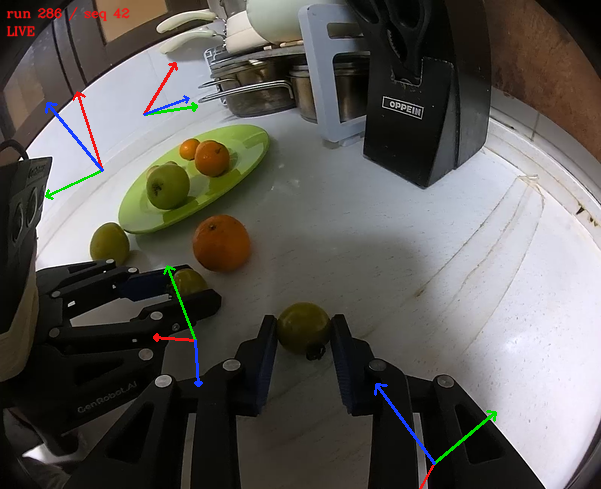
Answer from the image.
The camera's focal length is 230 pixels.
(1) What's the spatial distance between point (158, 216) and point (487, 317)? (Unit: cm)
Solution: 30.8
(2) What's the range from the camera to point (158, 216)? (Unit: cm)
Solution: 21.3
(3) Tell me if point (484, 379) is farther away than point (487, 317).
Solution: No.
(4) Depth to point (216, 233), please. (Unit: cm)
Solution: 14.6
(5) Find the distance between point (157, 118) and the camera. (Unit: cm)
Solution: 39.7
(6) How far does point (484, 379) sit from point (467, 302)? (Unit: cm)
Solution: 5.3
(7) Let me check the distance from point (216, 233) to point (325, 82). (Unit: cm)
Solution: 17.4
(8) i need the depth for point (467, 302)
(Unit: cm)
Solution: 12.3
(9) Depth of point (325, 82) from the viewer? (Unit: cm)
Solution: 17.6
